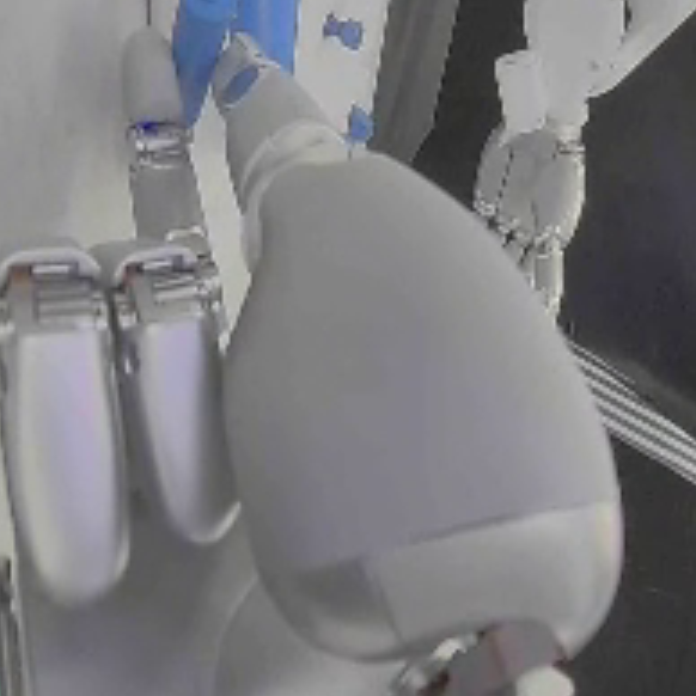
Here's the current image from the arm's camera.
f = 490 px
Distance between the surface at (105, 102) and the surface at (582, 303) please
Answer:
1.144 m
The surface at (396, 12) is it farther from camera than the surface at (105, 102)?
Answer:
yes
Range to the surface at (582, 303)?
Answer:
1.085 m
How far does the camera sit from the surface at (62, 227)?
Answer:
0.133 m
